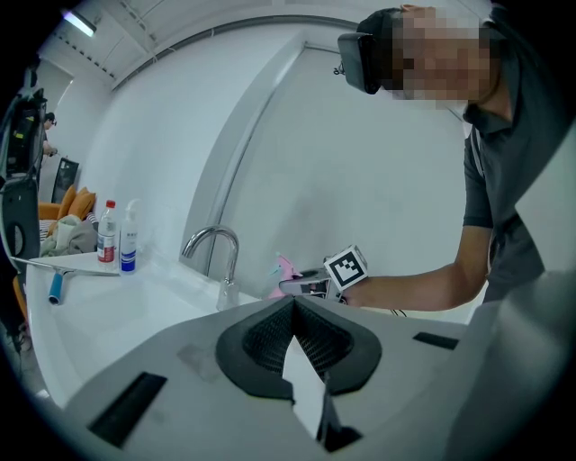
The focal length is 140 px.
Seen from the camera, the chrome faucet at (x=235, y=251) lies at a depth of 0.347 meters.
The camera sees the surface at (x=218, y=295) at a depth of 0.396 meters.
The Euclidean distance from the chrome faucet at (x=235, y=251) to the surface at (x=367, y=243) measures 0.549 meters.
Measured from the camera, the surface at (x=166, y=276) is 0.394 meters away.
